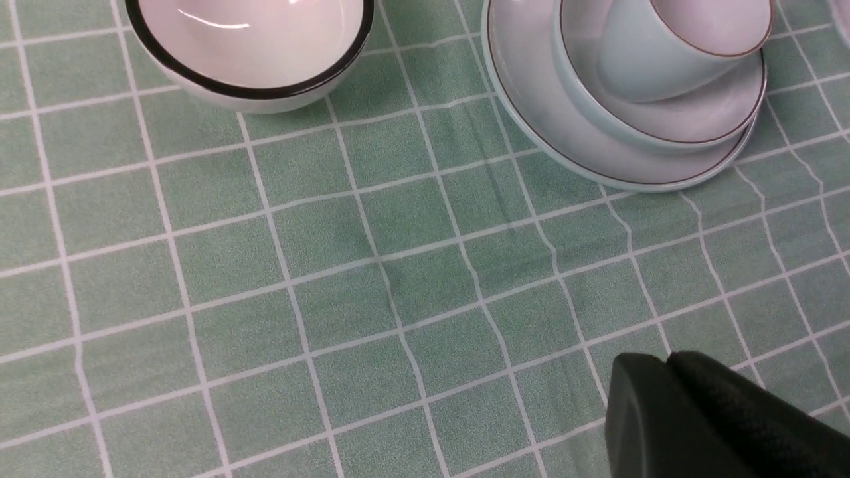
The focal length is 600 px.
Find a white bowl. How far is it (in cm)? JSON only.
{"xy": [246, 46], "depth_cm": 30.1}
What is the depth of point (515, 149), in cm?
35.1
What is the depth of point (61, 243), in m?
0.284
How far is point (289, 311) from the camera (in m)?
0.297
